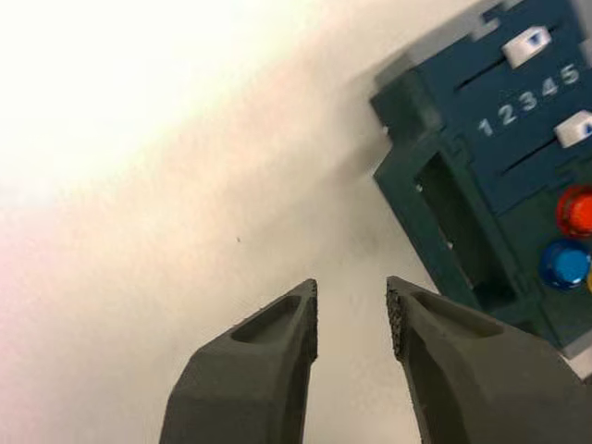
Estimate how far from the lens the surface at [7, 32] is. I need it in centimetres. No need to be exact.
28cm
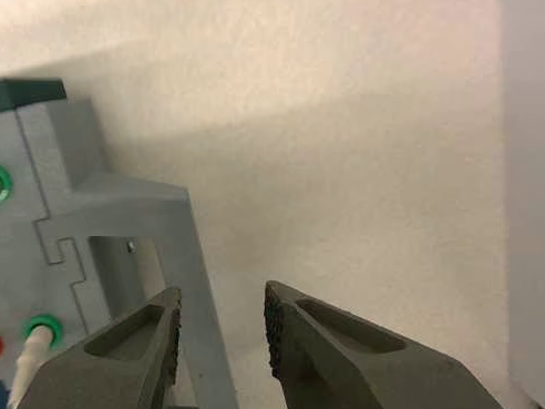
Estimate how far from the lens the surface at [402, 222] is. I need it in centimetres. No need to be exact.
27cm
